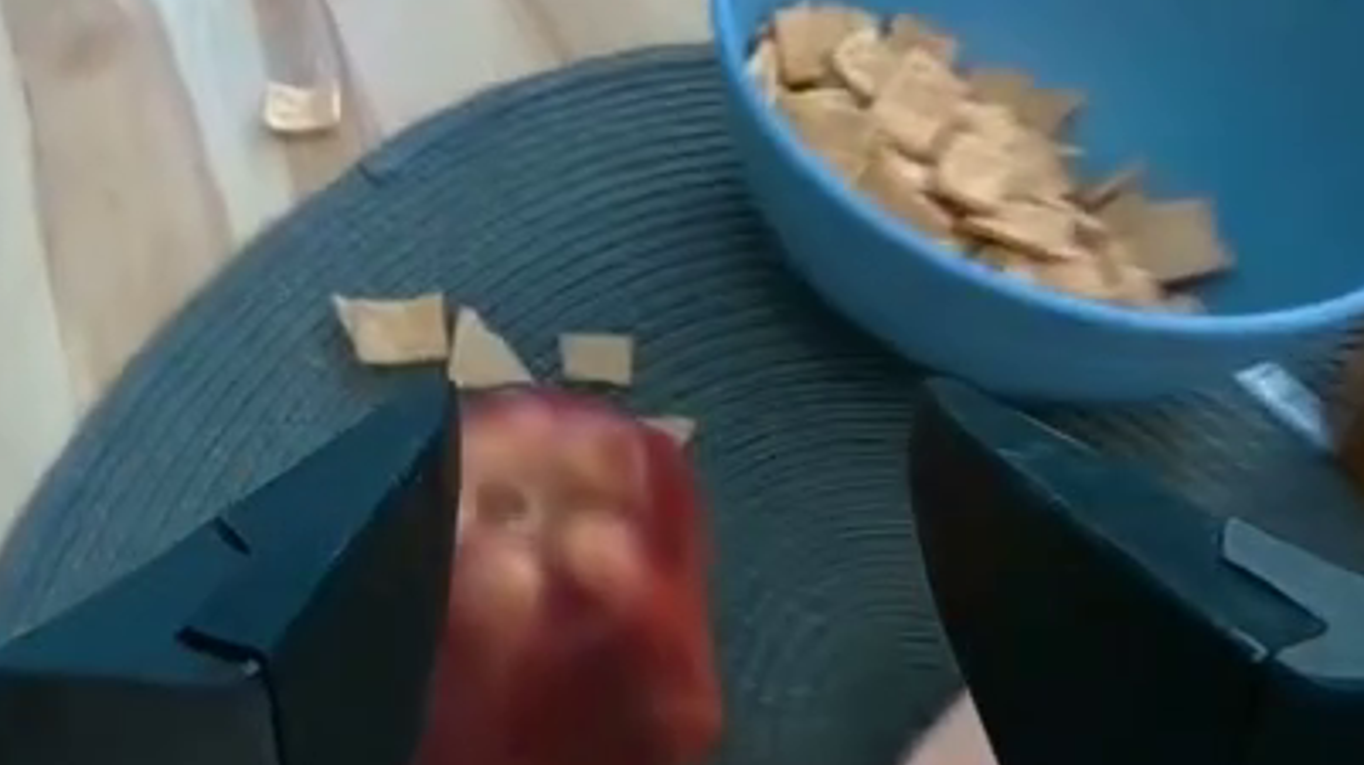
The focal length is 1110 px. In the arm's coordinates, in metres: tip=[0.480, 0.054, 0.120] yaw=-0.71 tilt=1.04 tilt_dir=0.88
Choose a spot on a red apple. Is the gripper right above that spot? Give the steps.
Red apple: pixel (579, 712)
Spot straight below the gripper: (699, 634)
Offset right in the image: about -0.016 m
Offset up in the image: about -0.009 m
Image right, in the arm's axes = (cos(yaw), sin(yaw)) = (cos(-0.71), sin(-0.71)) = (0.758, -0.652)
Image up, in the arm's axes = (-sin(yaw), cos(yaw)) = (0.652, 0.758)
Move = offset right * image right + offset up * image up = -0.016 * (0.758, -0.652) + (-0.009) * (0.652, 0.758) = (-0.018, 0.004) m
New position = tip + move = (0.480, 0.054) + (-0.018, 0.004) = (0.462, 0.058) m
Distance to move = sqrt((-0.018)^2 + 0.004^2) = 0.018 m
Lined up (within 0.02 m)? 0.018 < 0.02, so yes
